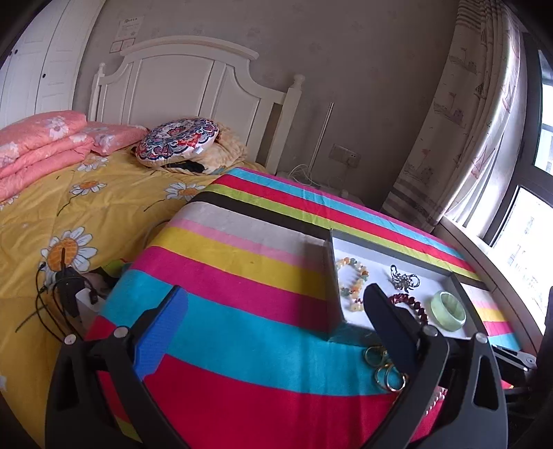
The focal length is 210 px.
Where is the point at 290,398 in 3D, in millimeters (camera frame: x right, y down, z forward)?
(11, 127, 121)

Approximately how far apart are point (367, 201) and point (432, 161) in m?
0.514

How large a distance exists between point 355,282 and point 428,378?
0.226 meters

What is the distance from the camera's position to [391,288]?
0.269 metres

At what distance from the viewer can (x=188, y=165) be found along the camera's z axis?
0.799 m

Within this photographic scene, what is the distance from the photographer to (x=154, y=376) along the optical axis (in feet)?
0.342

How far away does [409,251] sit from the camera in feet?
1.339

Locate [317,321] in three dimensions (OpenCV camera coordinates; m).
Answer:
(0.041, 0.093, 0.195)

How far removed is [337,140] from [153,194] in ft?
3.136

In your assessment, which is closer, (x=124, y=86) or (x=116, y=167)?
(x=116, y=167)

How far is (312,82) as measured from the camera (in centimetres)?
93.7

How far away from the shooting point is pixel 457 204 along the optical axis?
65.0 cm

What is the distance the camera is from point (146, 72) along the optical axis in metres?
0.887

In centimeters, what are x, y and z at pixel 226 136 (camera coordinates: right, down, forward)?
(-24.8, -45.6, 98.0)

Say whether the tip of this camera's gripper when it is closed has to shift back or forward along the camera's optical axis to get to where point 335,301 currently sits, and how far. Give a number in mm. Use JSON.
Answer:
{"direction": "forward", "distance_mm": 59}

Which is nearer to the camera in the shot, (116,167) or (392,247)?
(392,247)

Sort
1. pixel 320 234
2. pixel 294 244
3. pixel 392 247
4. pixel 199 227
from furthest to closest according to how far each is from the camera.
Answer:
pixel 392 247
pixel 320 234
pixel 294 244
pixel 199 227

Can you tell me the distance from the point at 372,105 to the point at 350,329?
120.3 cm

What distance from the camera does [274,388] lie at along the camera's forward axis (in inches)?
4.96

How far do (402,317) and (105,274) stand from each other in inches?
16.20

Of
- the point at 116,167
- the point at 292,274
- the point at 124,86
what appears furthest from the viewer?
the point at 124,86

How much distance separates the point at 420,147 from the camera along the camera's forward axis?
32.05 inches

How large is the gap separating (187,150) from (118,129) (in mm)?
740

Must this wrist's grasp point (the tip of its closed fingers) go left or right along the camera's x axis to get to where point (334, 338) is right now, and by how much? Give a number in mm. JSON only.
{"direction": "right", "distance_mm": 54}

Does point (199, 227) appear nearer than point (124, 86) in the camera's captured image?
Yes

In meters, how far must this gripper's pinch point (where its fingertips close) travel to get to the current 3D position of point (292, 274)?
0.120

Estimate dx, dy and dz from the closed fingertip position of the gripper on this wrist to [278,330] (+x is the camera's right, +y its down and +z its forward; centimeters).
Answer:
(0.3, 5.7, 4.5)
